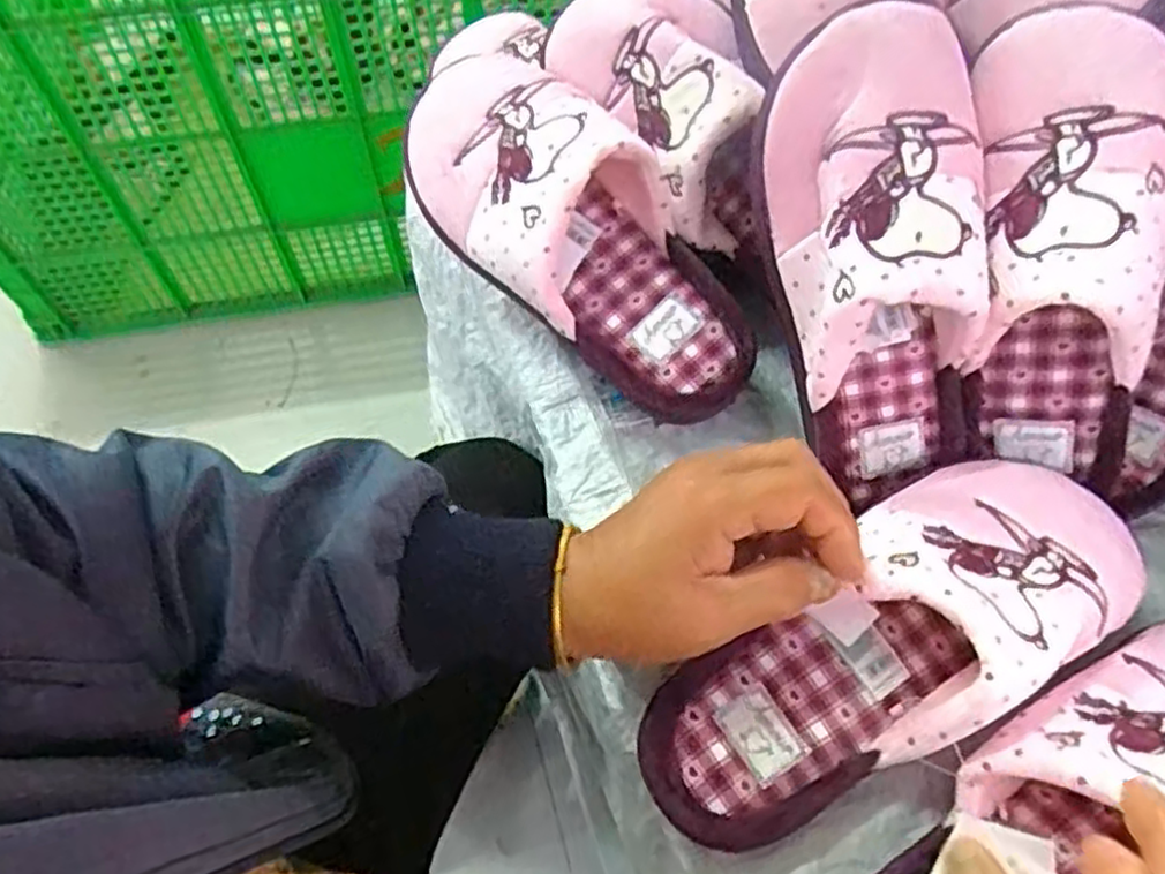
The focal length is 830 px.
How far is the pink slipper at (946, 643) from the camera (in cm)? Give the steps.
Opposite edges: (671, 825), (1103, 499)
True span across the view ≈ 22.4 cm
Span in pixels = √((1103 - 671)² + (825 - 499)²) = 541 px
Distance = focal length × true span / span in pixels = 830 × 22.4 / 541 = 34.4 cm
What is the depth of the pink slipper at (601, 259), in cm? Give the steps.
Opposite edges: (422, 94), (753, 369)
True span across the view ≈ 22.7 cm
Span in pixels = √((753 - 422)² + (369 - 94)²) = 430 px
Distance = focal length × true span / span in pixels = 830 × 22.7 / 430 = 43.8 cm
